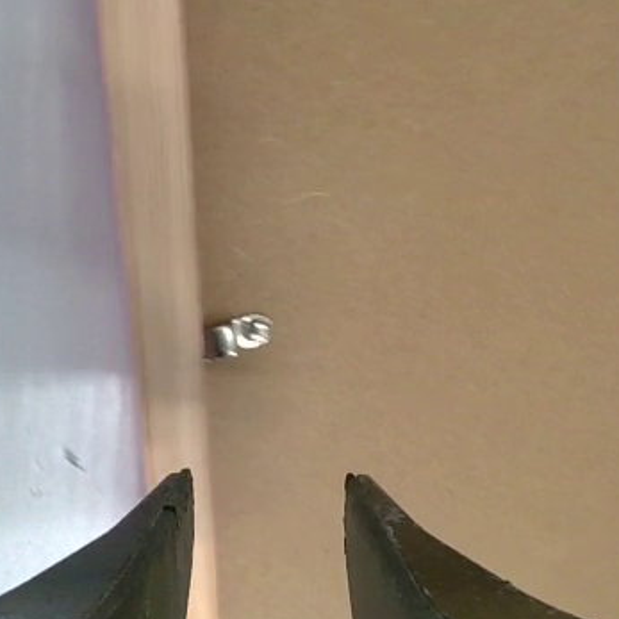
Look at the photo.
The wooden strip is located 10.1 cm from the end effector's fingertips.
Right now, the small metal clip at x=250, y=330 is 4.4 cm from the gripper tips.
